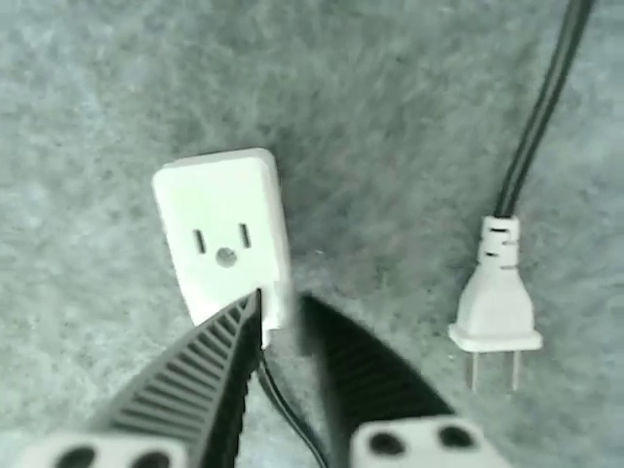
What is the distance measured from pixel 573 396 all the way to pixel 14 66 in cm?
19.8

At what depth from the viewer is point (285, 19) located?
115 mm

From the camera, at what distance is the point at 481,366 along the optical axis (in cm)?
14.4

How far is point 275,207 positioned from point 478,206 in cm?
5.9

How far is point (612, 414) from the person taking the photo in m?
0.149

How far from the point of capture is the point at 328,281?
137 millimetres

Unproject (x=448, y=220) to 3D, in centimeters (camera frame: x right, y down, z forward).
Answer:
(4.1, -0.4, 13.0)

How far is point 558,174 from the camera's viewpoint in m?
0.125

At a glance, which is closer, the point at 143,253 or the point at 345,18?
the point at 345,18

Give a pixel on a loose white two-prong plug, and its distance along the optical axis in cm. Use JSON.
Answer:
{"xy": [497, 312], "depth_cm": 12.6}

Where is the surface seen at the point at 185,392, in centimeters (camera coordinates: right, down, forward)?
(-2.5, 3.1, 8.8)

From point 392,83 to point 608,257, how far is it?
8.3 centimetres

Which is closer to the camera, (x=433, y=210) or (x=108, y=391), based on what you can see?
(x=433, y=210)

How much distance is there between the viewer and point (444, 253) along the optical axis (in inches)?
5.24

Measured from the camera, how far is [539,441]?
15.3cm

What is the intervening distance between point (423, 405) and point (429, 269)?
0.056 metres

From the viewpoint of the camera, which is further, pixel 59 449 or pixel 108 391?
pixel 108 391

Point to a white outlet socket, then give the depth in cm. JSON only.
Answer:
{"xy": [222, 245], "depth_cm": 12.1}

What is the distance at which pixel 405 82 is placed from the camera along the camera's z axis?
119 millimetres
